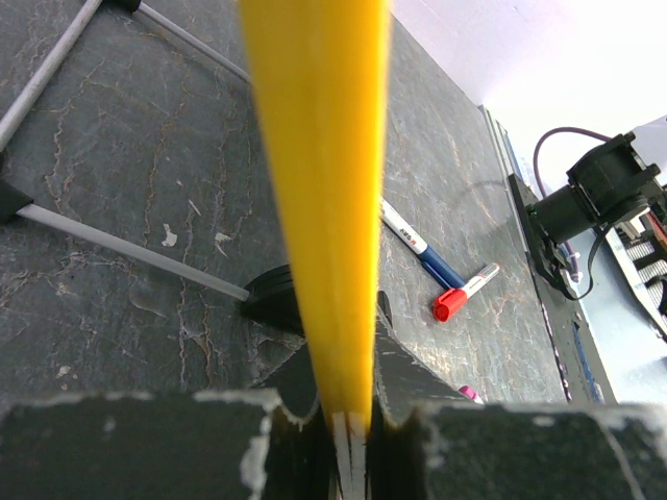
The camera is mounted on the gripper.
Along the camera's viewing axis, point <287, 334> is 7.9 inches out.
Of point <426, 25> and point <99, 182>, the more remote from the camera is point <426, 25>.
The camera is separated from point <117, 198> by 7.0 inches.
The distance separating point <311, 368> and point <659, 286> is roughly 174.2 inches.
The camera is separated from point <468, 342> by 12.2 inches.
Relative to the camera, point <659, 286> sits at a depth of 140.6 inches.
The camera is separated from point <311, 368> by 3.5 inches.
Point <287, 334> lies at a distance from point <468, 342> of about 6.3 inches.
